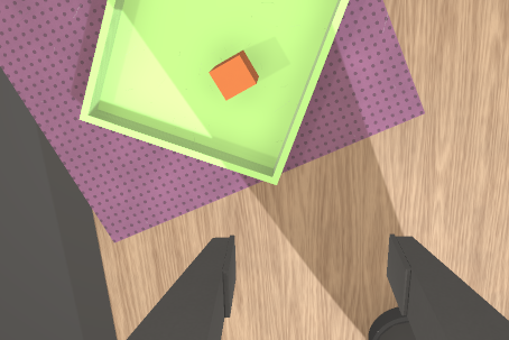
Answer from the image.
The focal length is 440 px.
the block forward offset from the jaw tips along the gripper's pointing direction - 11.2 inches
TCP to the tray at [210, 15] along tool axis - 12.7 inches
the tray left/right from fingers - left 3.0 inches
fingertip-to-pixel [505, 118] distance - 15.6 inches
